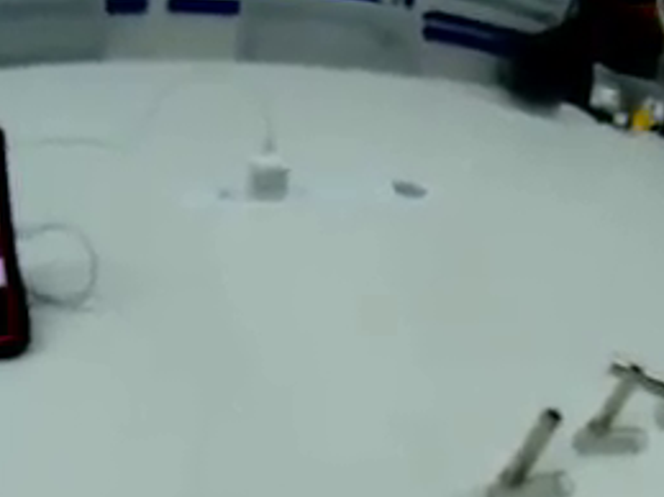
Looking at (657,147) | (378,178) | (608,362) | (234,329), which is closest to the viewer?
(234,329)

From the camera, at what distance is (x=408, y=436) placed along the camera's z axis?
1.000 ft

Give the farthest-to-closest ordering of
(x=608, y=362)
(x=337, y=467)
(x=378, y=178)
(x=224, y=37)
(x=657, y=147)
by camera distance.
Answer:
(x=224, y=37) > (x=657, y=147) > (x=378, y=178) > (x=608, y=362) > (x=337, y=467)

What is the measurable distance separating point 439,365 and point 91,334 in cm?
23.9

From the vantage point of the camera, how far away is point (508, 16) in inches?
97.18

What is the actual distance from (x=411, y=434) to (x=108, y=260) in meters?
0.267

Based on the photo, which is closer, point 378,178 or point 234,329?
point 234,329

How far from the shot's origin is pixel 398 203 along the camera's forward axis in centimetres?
57.6

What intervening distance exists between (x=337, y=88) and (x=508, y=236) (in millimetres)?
532

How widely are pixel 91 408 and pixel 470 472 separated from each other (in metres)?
0.224

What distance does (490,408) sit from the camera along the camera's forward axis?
0.334m

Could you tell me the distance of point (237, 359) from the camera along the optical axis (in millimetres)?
340

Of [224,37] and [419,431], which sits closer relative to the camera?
[419,431]

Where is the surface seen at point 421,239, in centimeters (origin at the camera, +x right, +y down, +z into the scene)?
(8.6, -0.9, 51.9)

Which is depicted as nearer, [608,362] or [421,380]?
[421,380]

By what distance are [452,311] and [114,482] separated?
0.284 metres

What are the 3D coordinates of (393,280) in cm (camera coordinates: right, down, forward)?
(5.1, 2.6, 44.8)

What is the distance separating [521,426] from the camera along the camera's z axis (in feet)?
1.061

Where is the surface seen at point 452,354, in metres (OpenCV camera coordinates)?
(0.085, 0.076, 0.376)

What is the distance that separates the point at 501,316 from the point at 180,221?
0.948 ft

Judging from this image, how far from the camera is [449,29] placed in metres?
2.414

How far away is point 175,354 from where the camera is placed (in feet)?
1.093

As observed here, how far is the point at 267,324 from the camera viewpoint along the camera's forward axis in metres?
0.375
